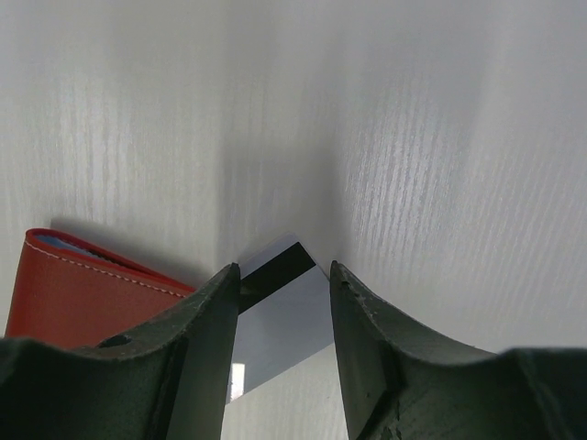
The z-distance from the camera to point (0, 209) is 146 millimeters.
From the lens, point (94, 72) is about 130 millimeters away.
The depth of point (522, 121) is 131 millimeters.
